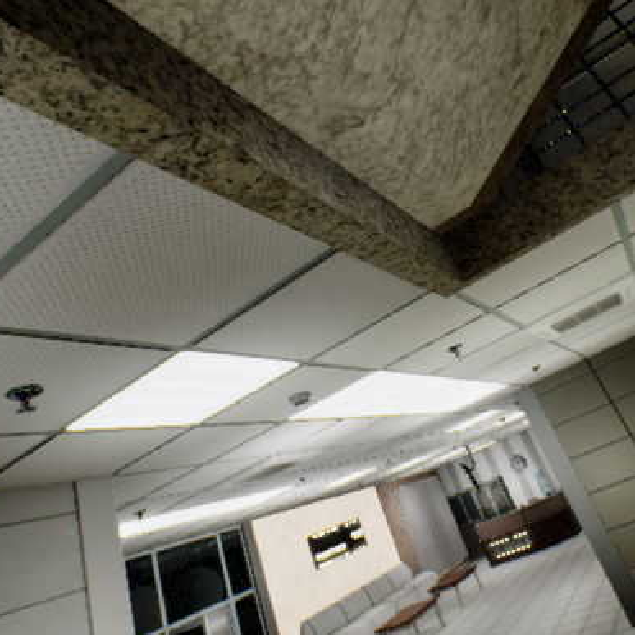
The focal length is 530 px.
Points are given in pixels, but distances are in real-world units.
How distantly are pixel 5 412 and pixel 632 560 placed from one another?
7918 millimetres

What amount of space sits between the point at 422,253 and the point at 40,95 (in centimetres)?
169

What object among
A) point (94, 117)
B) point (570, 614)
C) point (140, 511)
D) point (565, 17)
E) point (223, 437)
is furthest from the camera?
point (570, 614)

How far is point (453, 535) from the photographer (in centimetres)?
1938

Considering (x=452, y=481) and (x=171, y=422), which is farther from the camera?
(x=452, y=481)

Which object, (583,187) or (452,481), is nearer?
(583,187)

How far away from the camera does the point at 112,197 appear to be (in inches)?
57.6

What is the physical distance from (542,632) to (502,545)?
8243mm

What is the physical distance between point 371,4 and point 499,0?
0.75 meters

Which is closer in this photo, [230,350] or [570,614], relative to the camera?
[230,350]

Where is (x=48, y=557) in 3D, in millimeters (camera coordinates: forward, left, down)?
(3731, 1733, 1522)

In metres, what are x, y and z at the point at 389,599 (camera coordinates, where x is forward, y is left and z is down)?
(13.78, -1.84, 6.85)

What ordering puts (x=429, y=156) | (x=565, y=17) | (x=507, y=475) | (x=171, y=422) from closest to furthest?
(x=429, y=156)
(x=565, y=17)
(x=171, y=422)
(x=507, y=475)

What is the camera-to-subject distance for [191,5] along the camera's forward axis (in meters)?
1.23

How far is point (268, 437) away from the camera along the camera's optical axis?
16.5 ft

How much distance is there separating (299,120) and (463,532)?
2068cm

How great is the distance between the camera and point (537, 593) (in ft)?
36.5

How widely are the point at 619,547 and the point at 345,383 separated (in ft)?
18.7

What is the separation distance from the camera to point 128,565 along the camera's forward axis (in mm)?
9775

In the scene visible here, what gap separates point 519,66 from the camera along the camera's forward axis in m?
2.27

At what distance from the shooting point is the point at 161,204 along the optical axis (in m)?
1.55

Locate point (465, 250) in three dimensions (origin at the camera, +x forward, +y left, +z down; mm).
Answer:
(2768, -803, -375)

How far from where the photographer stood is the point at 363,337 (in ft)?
10.9
